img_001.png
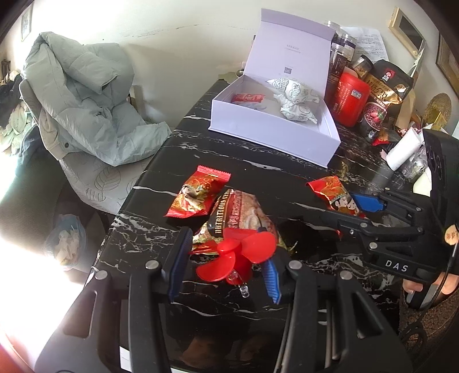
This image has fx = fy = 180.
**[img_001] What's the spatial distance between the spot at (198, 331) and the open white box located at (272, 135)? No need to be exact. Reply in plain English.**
~11in

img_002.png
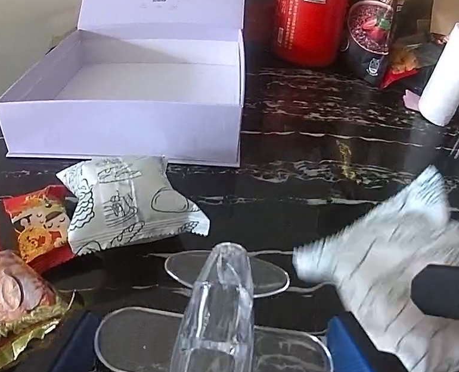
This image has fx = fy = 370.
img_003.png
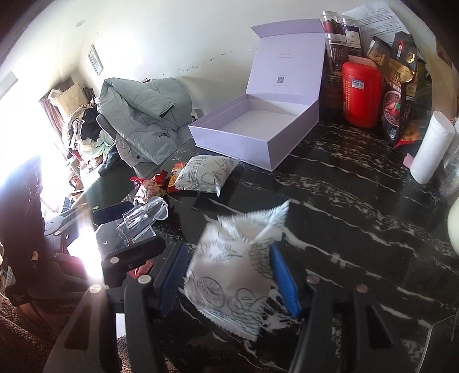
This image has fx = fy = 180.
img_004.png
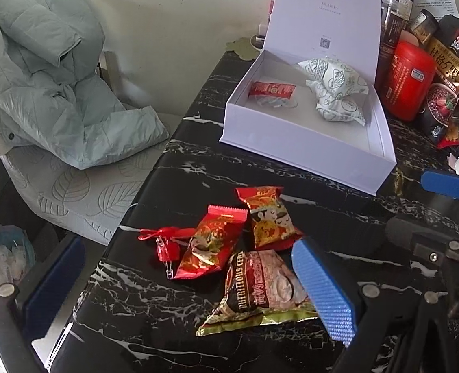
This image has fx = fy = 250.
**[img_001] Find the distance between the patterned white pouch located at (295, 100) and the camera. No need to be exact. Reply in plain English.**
13in.

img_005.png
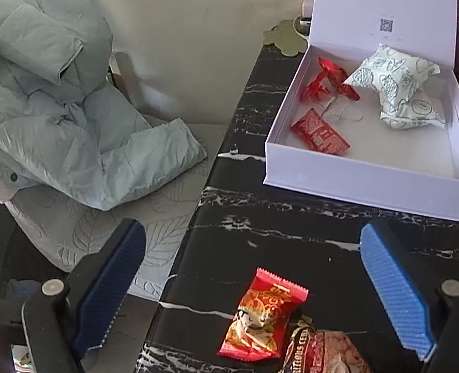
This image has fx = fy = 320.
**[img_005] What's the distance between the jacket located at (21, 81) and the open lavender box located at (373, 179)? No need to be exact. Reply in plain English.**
Approximately 27in.

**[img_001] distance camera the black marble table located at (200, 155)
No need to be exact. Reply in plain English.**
It's roughly 10in from the lens.

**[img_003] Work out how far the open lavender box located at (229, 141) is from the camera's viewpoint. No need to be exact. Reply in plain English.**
That's 12in.

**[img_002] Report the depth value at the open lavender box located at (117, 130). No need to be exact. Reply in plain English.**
That's 12in.

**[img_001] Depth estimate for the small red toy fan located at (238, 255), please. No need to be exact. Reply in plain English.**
Around 4in.

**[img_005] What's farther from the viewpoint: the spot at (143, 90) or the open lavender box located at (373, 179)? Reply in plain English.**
The spot at (143, 90) is the more distant one.

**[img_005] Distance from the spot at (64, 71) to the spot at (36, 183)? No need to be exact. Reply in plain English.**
Around 10in, point to point.

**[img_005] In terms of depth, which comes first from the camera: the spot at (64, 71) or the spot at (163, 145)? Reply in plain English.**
The spot at (64, 71), it seems.

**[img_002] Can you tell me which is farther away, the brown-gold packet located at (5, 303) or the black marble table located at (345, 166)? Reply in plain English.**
That would be the black marble table.

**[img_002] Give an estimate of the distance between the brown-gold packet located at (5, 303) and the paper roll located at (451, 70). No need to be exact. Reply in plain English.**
19in or so.

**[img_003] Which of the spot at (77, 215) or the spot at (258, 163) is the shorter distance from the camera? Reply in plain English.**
Closer: the spot at (77, 215)

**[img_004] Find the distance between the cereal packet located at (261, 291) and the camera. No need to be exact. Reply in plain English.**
The camera is 6in from the cereal packet located at (261, 291).

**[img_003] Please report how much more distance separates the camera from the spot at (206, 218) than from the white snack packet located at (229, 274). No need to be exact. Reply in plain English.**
6in farther.

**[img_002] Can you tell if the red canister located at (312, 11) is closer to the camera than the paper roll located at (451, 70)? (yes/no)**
no

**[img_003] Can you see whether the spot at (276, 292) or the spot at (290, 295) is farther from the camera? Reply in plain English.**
The spot at (276, 292), it's more distant.

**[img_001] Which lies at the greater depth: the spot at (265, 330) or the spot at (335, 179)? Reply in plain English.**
the spot at (335, 179)

